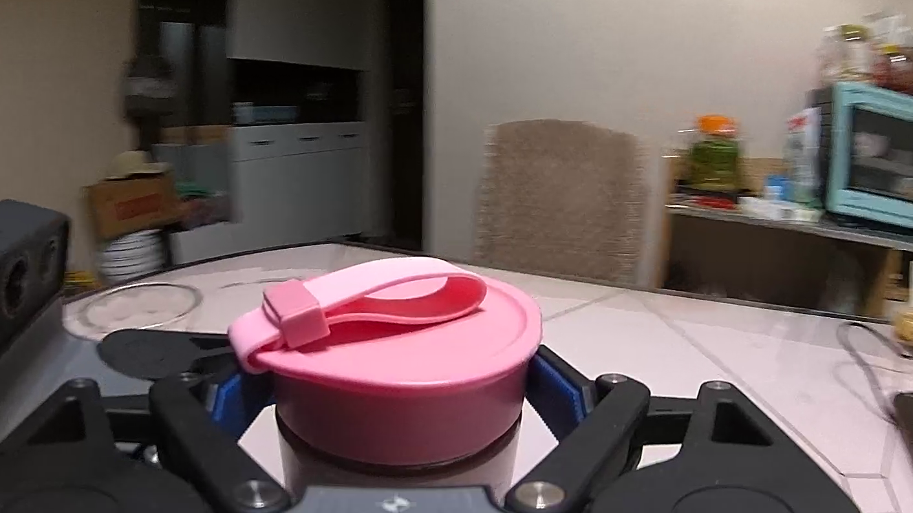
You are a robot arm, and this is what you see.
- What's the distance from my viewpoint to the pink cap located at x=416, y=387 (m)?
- 0.102 metres
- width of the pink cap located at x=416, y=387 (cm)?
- 7.2 centimetres
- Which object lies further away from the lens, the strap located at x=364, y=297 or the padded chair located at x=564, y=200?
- The padded chair
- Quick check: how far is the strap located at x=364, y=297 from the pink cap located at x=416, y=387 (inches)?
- 1.7 inches
